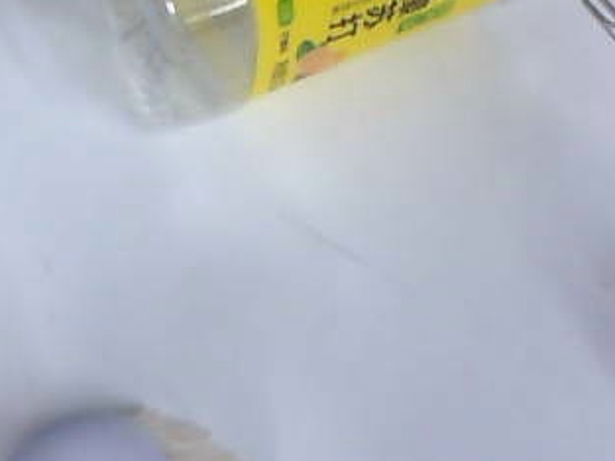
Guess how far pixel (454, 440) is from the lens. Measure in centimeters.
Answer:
21.6cm
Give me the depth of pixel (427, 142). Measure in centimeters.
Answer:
25.1cm
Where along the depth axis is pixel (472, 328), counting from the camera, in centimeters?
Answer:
22.8cm
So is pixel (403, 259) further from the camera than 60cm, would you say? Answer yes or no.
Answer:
No
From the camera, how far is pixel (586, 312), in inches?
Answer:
9.2in
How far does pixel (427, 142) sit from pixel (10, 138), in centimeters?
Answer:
11.4cm
